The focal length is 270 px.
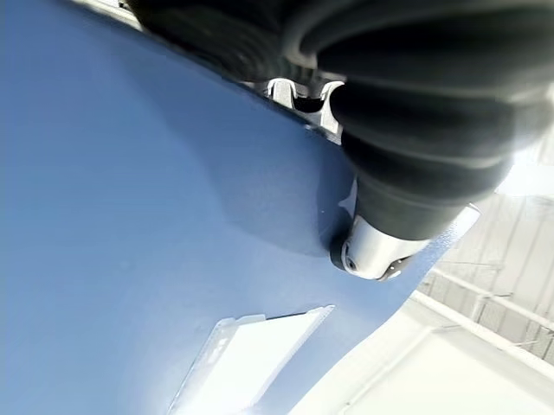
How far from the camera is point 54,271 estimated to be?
7.3 cm

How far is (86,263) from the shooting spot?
2.99 inches

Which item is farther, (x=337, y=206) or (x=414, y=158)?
(x=337, y=206)

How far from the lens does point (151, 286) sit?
0.305 feet

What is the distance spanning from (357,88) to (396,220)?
0.142ft

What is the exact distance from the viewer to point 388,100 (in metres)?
0.061

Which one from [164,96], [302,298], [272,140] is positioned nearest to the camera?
[164,96]

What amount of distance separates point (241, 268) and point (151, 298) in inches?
1.33

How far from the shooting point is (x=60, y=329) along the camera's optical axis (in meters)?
0.087

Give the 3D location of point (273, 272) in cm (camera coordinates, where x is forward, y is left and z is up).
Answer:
(12.1, 0.4, -2.3)

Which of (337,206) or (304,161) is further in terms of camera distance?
(337,206)

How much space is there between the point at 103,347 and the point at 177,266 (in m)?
0.045

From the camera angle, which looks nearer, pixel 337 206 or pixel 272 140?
pixel 272 140

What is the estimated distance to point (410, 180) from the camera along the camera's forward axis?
0.073m

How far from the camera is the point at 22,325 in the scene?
8.0 cm

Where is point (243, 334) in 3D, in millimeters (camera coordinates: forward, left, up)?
(139, 20, -57)

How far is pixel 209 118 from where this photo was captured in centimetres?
6.7

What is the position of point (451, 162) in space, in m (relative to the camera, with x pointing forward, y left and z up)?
(0.064, -0.039, 0.014)

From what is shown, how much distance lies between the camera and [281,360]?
0.170 meters

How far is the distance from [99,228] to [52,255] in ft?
0.043

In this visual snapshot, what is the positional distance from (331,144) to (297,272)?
0.212ft

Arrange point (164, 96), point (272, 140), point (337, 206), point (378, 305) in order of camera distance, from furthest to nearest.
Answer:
point (378, 305)
point (337, 206)
point (272, 140)
point (164, 96)

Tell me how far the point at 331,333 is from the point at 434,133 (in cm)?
14.9
